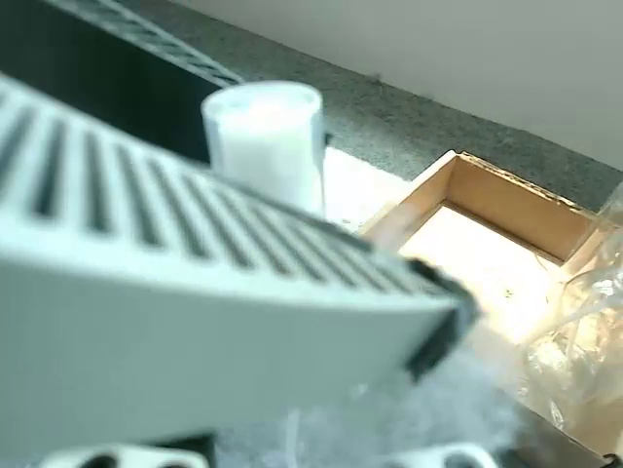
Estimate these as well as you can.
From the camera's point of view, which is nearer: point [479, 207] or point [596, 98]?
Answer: point [479, 207]
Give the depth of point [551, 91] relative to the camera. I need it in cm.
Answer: 40.1 centimeters
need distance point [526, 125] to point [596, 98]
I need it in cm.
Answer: 6.3 centimeters
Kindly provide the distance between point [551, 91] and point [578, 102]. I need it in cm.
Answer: 2.5 centimeters
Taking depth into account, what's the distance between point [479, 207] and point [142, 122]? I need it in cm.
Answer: 28.4 centimeters
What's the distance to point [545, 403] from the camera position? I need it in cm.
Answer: 22.5 centimeters
